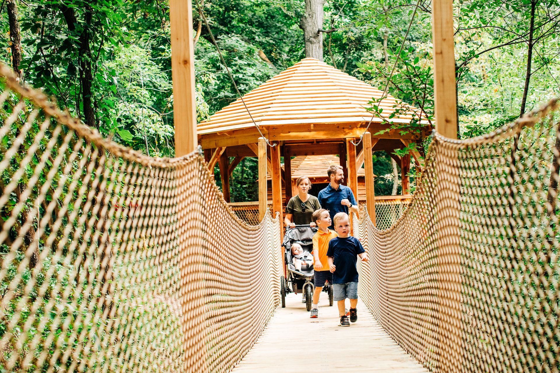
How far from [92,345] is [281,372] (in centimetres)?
148

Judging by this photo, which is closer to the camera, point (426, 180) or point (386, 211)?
point (426, 180)

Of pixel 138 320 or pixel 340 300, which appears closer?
pixel 138 320

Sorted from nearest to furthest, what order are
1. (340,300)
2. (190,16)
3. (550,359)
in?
(550,359) < (190,16) < (340,300)

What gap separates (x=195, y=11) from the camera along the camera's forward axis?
2064cm

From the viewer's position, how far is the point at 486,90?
20.0 metres

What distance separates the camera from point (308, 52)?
1878 centimetres

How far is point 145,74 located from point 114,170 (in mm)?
10553

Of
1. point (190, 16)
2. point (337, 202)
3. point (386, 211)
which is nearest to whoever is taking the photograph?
point (190, 16)

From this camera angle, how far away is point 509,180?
2.11m

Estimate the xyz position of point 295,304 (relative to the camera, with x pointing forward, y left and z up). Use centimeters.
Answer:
(780, -26, -191)

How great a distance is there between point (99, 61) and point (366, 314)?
486 centimetres

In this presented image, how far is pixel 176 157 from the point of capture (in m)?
2.98

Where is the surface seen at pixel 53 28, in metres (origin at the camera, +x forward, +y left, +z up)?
(5.59, 2.61, 1.82)

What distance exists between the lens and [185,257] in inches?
109

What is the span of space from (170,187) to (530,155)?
2.18 metres

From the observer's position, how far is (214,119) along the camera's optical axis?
42.1 ft

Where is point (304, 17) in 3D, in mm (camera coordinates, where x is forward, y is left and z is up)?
(18875, -973, 6619)

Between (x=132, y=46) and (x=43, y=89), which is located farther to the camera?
(x=132, y=46)

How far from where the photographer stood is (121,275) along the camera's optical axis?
2.24 meters

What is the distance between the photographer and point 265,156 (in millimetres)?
8047

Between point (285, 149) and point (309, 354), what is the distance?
11209 millimetres

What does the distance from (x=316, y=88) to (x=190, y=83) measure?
988cm
